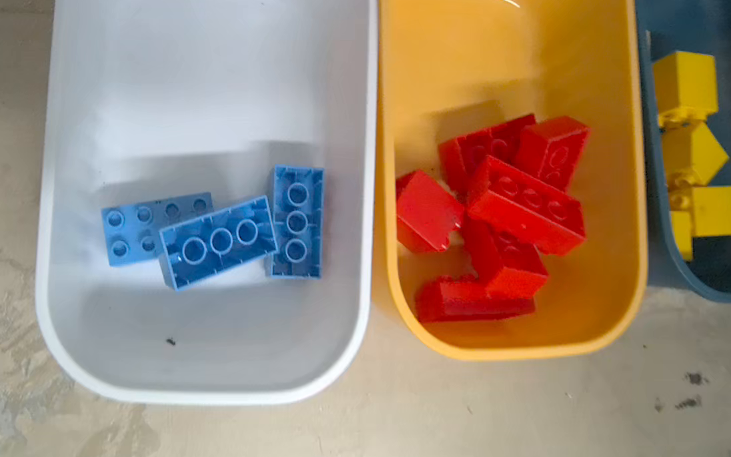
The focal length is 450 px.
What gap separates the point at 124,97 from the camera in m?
0.257

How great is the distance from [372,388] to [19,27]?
1.013 feet

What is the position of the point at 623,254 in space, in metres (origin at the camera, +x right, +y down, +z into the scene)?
(0.148, 0.016, 0.310)

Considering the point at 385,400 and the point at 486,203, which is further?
the point at 385,400

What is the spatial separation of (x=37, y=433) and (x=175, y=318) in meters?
0.101

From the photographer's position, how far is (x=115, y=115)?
0.253 metres

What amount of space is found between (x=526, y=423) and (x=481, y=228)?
144 millimetres

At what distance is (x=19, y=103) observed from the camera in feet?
0.775

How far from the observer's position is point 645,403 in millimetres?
383

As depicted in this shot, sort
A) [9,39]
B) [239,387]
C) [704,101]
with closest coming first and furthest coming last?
[239,387], [9,39], [704,101]

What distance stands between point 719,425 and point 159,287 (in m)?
0.433

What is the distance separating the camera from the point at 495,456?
332 millimetres

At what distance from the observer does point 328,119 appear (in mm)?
291

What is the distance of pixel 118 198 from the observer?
0.250 metres

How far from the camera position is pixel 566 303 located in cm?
32.5

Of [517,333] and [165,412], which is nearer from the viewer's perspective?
[165,412]

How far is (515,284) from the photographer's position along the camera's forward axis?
0.285 meters

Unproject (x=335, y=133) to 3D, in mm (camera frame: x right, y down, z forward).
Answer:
(-22, -54, 280)

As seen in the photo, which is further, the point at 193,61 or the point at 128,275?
the point at 193,61

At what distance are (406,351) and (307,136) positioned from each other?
151 millimetres

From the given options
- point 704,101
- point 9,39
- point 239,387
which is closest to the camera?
point 239,387

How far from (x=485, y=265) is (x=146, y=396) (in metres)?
0.203

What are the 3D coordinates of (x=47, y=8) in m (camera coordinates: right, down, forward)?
(-0.195, -0.128, 0.248)
